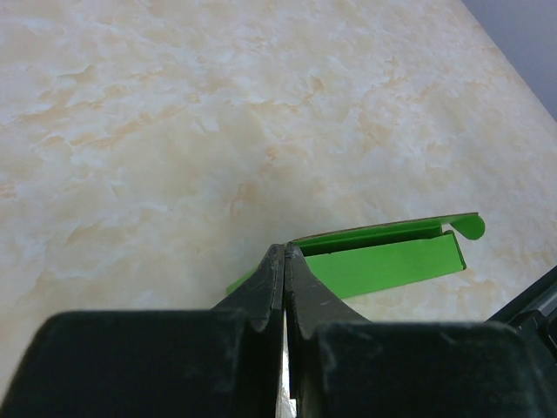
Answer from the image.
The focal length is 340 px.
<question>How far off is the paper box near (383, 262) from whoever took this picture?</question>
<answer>178 millimeters</answer>
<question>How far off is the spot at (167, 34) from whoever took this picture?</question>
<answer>306 millimeters</answer>
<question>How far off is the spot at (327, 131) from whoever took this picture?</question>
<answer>329 millimeters</answer>
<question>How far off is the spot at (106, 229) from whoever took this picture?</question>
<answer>216 millimeters</answer>
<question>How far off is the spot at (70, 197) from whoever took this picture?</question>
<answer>216 millimeters</answer>
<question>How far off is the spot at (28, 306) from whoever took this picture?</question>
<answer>184 millimeters</answer>
